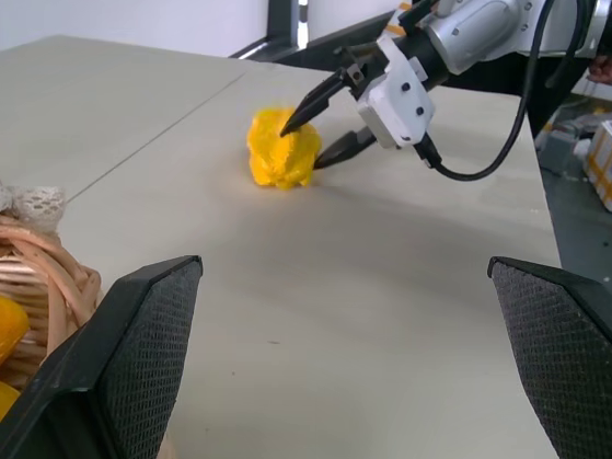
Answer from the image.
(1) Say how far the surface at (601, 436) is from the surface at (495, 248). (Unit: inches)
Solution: 10.9 in.
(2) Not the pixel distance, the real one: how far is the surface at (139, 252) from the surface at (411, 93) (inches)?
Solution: 8.4 in.
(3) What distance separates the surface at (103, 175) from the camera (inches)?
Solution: 15.1 in.
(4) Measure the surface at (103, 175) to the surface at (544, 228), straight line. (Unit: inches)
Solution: 14.8 in.
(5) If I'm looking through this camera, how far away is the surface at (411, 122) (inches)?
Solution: 11.3 in.
